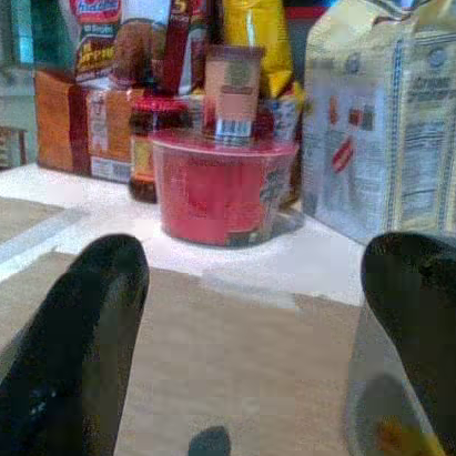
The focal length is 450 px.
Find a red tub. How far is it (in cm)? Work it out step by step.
Position in the image: (220, 192)
Endpoints: (156, 186), (282, 196)
Size in pixels = √((282 − 156)² + (196 − 186)²) = 126 px
Actual size ≈ 10.9 cm
Distance = focal length × actual size / size in pixels = 450 × 10.9 / 126 = 38.9 cm
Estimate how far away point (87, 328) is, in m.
0.066
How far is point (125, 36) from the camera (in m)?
0.498
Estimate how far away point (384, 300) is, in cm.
9.6
